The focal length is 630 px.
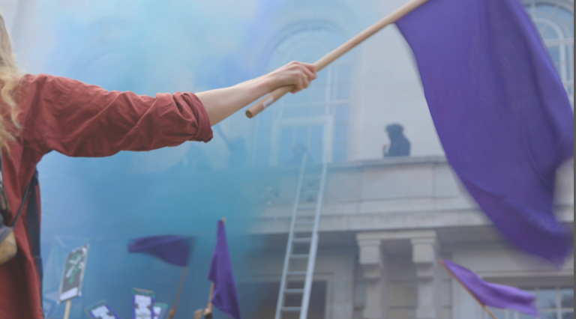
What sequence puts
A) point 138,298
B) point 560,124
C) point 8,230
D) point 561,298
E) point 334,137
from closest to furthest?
1. point 8,230
2. point 560,124
3. point 138,298
4. point 561,298
5. point 334,137

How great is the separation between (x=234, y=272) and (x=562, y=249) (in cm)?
612

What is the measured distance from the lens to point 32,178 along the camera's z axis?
110cm

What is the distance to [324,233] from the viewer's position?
7441 millimetres

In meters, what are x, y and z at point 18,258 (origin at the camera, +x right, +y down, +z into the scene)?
(-0.45, 0.17, 1.05)

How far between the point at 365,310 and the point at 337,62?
12.0 ft

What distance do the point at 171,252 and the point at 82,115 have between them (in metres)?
6.39

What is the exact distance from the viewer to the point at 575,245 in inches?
75.1

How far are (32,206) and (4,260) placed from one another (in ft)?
0.43

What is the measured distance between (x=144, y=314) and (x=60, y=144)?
4.94m

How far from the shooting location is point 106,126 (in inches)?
45.0

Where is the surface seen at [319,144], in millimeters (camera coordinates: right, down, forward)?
(428, -196, 8406)

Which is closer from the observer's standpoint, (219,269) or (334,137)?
(219,269)

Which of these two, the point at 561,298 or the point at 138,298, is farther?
the point at 561,298

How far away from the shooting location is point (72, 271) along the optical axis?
5953 millimetres

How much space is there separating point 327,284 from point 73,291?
10.0ft

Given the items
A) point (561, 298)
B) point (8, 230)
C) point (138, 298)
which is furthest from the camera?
point (561, 298)

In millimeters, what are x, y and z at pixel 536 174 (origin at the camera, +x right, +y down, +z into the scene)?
(812, 48, 2043)

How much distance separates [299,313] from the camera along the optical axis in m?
7.60

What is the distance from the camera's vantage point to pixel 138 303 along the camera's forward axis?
5.74m

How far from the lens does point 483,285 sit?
5699 millimetres

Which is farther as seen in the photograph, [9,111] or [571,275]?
[571,275]

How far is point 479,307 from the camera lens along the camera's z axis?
685 centimetres
